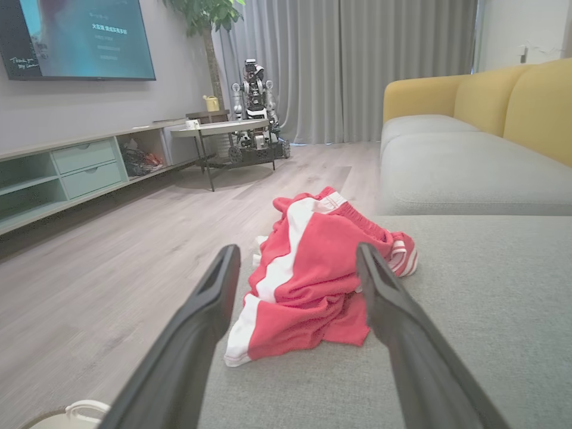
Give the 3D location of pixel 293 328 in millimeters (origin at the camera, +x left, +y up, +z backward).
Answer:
(-7, -112, -289)

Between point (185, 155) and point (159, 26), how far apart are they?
132.3 centimetres

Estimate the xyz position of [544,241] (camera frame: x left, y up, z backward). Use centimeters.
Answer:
(-36.8, -3.9, -39.6)

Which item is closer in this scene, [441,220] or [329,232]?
[329,232]

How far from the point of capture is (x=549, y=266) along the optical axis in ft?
1.121

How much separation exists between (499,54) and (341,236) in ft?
9.513

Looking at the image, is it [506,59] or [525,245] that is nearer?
[525,245]

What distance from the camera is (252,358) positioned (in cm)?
29.1

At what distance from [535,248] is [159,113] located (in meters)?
3.039

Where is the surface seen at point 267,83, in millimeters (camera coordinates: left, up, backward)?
(201, 1364, -2982)

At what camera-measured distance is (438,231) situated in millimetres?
469

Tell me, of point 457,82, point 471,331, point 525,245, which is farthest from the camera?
point 457,82

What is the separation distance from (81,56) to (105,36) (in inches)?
12.07

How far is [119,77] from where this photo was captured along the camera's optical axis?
7.443 ft

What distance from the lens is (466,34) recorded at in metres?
2.989

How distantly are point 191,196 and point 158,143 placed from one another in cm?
60.8

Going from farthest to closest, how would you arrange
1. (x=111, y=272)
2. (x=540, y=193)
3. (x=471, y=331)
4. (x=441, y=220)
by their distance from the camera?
(x=111, y=272), (x=540, y=193), (x=441, y=220), (x=471, y=331)

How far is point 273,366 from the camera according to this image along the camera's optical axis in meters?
0.286

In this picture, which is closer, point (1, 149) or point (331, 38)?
point (1, 149)

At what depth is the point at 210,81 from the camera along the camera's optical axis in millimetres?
3513

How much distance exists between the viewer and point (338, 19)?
3330 mm

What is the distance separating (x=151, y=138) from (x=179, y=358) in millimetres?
2711

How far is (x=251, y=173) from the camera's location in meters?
2.692
